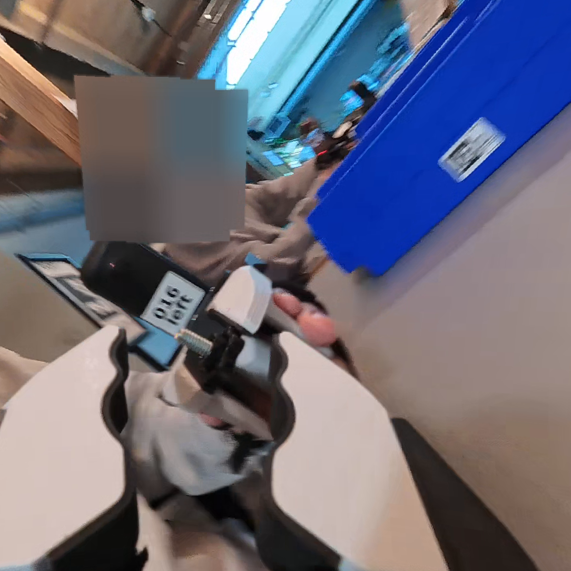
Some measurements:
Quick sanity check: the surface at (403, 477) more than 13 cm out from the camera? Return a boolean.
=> False
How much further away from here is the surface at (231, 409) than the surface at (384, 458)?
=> 9.5 cm.
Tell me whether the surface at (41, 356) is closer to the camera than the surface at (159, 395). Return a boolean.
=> False
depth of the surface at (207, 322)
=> 24.7 cm.
